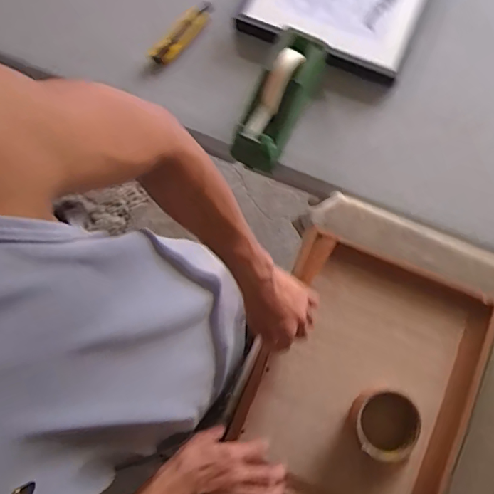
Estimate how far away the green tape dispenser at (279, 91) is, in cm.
73.3
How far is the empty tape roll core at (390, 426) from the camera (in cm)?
61.6
